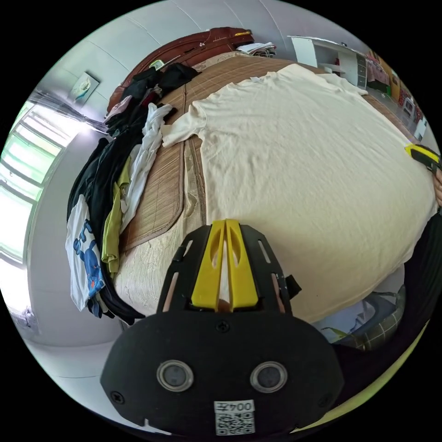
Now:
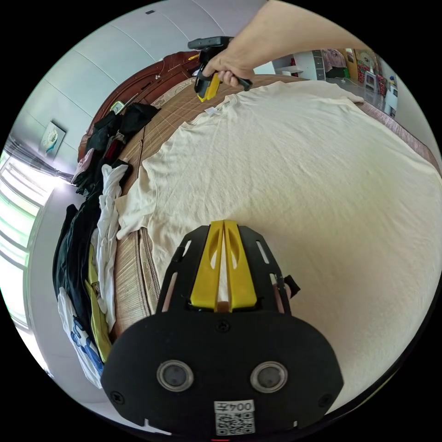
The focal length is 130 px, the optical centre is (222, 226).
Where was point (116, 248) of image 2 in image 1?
[155, 158]
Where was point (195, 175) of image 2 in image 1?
[241, 110]
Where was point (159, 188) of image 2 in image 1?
[209, 116]
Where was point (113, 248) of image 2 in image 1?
[152, 157]
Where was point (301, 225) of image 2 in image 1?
[305, 135]
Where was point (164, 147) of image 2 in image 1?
[212, 96]
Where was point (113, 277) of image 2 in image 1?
[146, 178]
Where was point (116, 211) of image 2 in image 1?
[161, 133]
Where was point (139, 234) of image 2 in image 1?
[185, 144]
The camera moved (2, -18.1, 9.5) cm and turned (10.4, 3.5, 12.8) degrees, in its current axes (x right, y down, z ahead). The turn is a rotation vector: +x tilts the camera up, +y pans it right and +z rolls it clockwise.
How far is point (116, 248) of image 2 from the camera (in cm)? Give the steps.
In image 1: (155, 158)
Lens distortion: too large to triangulate
Estimated depth ≈ 32.8 cm
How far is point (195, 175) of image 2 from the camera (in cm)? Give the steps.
In image 1: (241, 110)
Lens distortion: too large to triangulate
Estimated depth ≈ 25.7 cm
